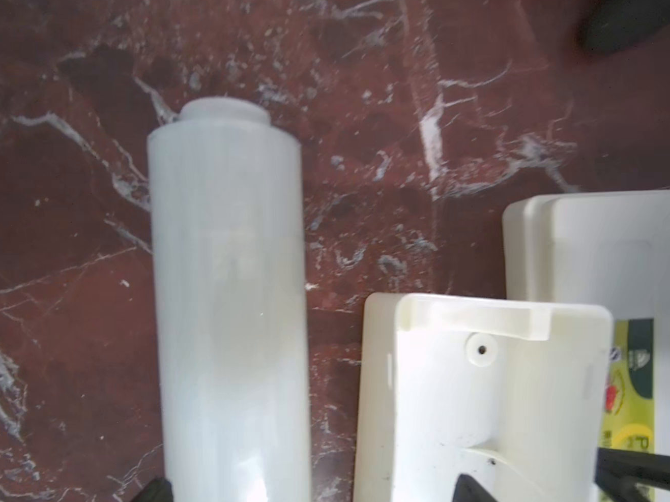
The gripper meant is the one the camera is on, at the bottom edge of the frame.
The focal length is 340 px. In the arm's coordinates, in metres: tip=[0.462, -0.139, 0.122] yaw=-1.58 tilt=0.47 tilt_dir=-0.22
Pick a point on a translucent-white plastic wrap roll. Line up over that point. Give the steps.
Translucent-white plastic wrap roll: pixel (225, 165)
Going straight down, the gripper lands at: (298, 426)
Gap right in the picture ≈ -0.028 m
Gap up in the picture ≈ 0.097 m
Picture right, in the arm's axes = (cos(yaw), sin(yaw)) = (cos(-1.58), sin(-1.58)) = (-0.009, -1.000)
Picture up, in the arm's axes = (-sin(yaw), cos(yaw)) = (1.000, -0.009)
Move = gap right × picture right + gap up × picture up = -0.028 × (-0.009, -1.000) + 0.097 × (1.000, -0.009) = (0.097, 0.027) m
Target = tip + move = (0.462, -0.139) + (0.097, 0.027) = (0.559, -0.112) m
Length of the move = √(0.097² + 0.027²) = 0.101 m
Already lined up (within 0.02 m)? 0.101 ≥ 0.02, so no
